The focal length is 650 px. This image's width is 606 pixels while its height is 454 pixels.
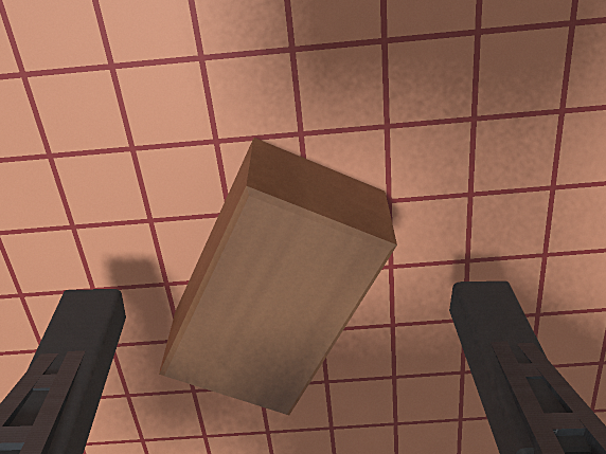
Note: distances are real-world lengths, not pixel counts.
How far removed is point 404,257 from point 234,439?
7.2cm

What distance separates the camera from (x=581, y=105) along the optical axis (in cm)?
12.5

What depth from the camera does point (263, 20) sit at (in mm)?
117

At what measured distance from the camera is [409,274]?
14.7 centimetres

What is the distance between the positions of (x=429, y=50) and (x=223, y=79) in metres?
0.039

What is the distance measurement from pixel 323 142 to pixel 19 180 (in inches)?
2.49

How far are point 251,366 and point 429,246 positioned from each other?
1.83 inches

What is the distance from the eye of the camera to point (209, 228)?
14.0cm

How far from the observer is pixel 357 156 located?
131 millimetres

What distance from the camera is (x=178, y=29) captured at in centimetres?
11.7

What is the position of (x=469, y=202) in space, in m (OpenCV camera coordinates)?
(0.035, -0.005, 0.137)

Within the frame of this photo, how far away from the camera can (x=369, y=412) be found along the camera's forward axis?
0.557 ft

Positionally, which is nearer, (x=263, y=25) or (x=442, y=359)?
(x=263, y=25)

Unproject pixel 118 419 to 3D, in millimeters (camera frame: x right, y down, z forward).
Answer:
(-49, 51, 171)

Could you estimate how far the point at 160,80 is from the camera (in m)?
0.123

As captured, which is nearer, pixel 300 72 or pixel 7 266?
pixel 300 72
